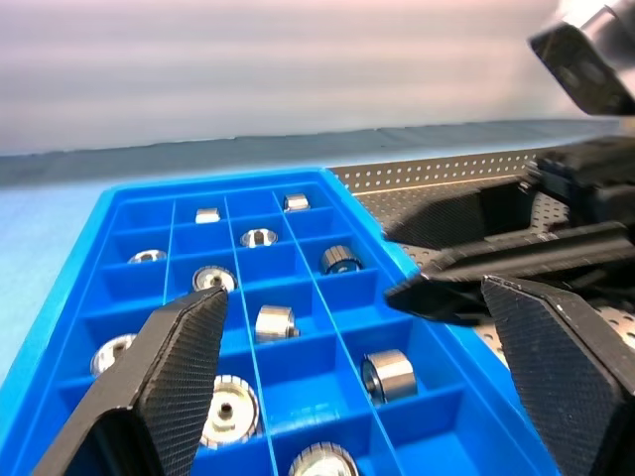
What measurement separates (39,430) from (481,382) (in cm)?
21.2

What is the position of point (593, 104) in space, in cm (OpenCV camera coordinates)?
(10.1, -4.9, 14.0)

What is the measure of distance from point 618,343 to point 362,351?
198 millimetres

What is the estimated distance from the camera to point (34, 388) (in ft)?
0.60

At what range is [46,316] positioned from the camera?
0.728ft

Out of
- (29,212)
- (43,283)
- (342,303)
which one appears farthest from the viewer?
(29,212)

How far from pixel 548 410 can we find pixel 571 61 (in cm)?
12.2

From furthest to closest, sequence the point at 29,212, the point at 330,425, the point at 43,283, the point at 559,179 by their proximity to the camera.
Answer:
1. the point at 29,212
2. the point at 43,283
3. the point at 330,425
4. the point at 559,179

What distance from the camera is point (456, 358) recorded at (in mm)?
209

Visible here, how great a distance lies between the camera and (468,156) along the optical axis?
0.65 m

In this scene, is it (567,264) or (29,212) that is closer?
(567,264)

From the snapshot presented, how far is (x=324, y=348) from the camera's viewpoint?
0.804 ft

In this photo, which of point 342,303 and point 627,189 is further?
point 342,303

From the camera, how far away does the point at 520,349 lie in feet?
0.28

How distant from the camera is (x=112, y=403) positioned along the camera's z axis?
0.06m

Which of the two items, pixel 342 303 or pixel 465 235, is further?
pixel 342 303

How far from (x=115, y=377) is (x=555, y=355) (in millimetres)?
79

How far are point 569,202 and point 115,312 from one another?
258 mm

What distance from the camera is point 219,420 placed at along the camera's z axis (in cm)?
20.0

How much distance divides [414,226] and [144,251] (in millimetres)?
260

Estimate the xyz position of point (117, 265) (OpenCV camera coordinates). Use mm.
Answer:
(-155, 20, 302)

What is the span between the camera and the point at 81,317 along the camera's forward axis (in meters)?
0.25

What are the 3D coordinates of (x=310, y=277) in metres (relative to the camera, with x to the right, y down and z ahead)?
(-0.005, 0.027, 0.290)
